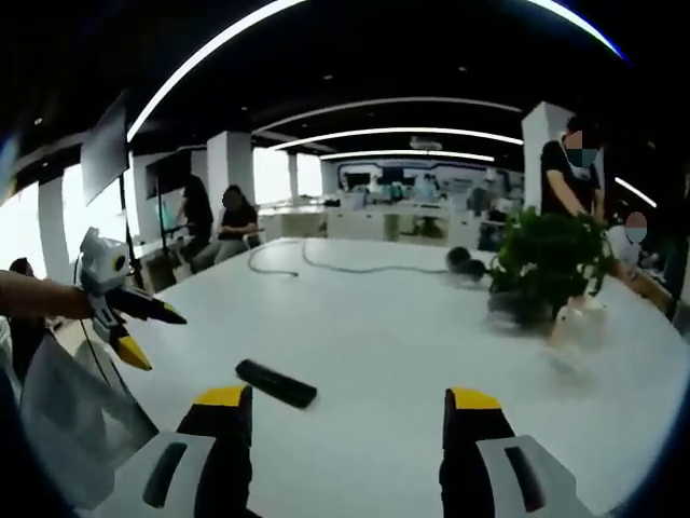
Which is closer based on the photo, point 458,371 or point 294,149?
point 458,371

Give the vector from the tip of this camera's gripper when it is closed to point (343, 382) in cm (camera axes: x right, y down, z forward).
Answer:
(-1.4, 10.7, 20.4)

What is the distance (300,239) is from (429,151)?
17.485ft

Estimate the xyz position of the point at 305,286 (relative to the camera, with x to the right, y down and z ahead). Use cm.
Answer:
(-11.9, 2.4, 67.8)

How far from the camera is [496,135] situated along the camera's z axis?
3.232 metres

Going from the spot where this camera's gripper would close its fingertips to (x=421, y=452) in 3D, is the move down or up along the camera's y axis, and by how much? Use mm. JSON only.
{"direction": "down", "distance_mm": 155}

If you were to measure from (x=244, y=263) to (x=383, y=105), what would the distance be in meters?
3.618

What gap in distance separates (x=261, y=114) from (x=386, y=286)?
3885 millimetres

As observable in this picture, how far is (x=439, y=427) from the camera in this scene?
0.773 ft

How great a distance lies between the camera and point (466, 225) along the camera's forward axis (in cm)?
231.0

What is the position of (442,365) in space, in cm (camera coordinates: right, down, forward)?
(16.7, 14.9, 34.8)

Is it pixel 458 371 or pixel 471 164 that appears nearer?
pixel 458 371

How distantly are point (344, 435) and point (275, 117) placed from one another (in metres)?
4.308

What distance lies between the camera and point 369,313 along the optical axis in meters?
0.523

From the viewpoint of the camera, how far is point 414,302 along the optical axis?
1.838ft

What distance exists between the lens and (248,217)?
2176 millimetres

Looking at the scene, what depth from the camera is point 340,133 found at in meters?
4.302

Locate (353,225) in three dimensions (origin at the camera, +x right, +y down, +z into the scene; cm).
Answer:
(9.6, -66.7, 278.2)

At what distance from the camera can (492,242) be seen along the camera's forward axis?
8.607 ft

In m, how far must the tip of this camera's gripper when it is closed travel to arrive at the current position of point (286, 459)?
0.198

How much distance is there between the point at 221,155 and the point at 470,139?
5296 millimetres

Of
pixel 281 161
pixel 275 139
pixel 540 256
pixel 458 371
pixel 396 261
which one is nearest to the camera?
pixel 458 371

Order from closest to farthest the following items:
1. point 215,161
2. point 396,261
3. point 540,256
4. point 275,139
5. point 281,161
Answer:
1. point 540,256
2. point 396,261
3. point 215,161
4. point 275,139
5. point 281,161

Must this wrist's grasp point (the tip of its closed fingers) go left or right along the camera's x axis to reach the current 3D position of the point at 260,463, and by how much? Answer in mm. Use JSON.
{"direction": "left", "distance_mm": 114}

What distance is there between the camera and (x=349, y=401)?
295 mm

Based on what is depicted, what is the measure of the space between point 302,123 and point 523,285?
471.0cm

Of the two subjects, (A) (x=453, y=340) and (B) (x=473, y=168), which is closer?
(A) (x=453, y=340)
